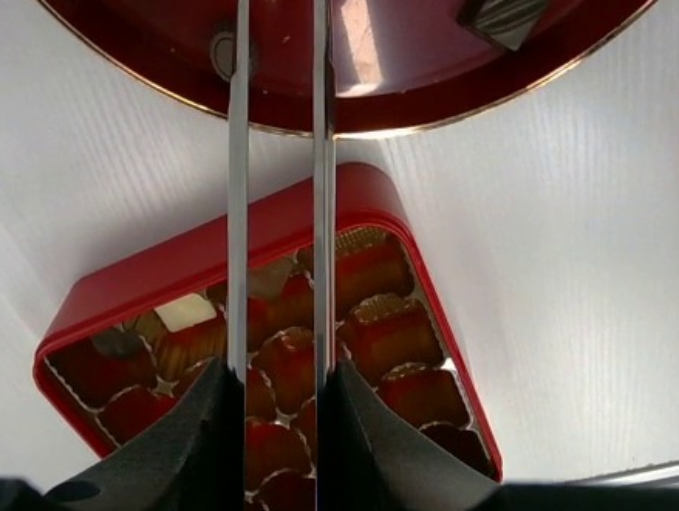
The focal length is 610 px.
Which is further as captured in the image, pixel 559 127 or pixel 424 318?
pixel 424 318

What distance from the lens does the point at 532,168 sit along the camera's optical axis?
0.965 feet

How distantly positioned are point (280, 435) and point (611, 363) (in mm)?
194

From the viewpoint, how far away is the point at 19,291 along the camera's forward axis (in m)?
0.310

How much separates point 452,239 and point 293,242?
100 millimetres

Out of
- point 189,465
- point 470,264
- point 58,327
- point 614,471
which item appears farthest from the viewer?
point 614,471

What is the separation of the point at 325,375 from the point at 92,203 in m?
0.202

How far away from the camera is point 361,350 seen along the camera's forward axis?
1.033 feet

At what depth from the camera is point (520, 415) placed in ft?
1.219

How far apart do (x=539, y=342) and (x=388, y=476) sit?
289 mm

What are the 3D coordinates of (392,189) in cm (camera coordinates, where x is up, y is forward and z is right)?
(2.9, 27.9, 2.3)

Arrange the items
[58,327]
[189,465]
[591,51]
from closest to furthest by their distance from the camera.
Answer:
[189,465] → [591,51] → [58,327]

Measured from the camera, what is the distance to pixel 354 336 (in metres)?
0.319

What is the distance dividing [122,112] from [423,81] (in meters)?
0.132

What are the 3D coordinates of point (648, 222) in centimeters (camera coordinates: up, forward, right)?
(1.6, 31.2, 15.2)

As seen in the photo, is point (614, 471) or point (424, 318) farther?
point (614, 471)

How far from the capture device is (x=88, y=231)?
0.969 feet

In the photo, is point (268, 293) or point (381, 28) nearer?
point (381, 28)

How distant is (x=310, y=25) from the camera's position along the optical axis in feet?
0.832

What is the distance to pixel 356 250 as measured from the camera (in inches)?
11.95

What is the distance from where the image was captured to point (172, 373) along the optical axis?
0.939 ft

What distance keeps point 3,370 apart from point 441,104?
0.280m

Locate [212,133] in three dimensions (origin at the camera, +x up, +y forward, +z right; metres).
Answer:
(0.055, 0.276, -0.058)
